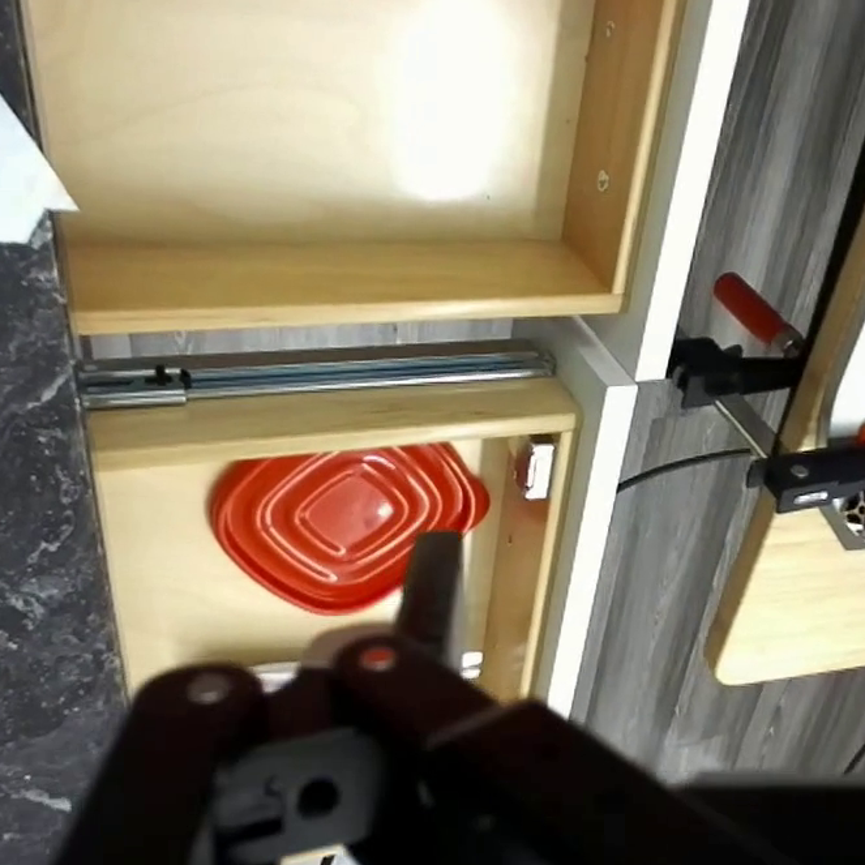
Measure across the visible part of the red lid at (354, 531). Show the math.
Actual size ~ 17.5 cm
Opposite edges: (220, 544), (480, 519)
Size in the image = sqrt((480 - 220)**2 + (544 - 519)**2) = 261 px
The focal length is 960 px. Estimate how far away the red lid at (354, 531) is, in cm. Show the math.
Depth = focal length * actual size / size in the image = 960 * 17.5 / 261 = 64.4 cm
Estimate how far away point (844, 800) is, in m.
0.094
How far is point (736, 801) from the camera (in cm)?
9.4
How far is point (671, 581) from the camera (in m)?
1.932
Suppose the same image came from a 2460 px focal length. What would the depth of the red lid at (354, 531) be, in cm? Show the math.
Depth = focal length * actual size / size in the image = 2460 * 17.5 / 261 = 164.9 cm
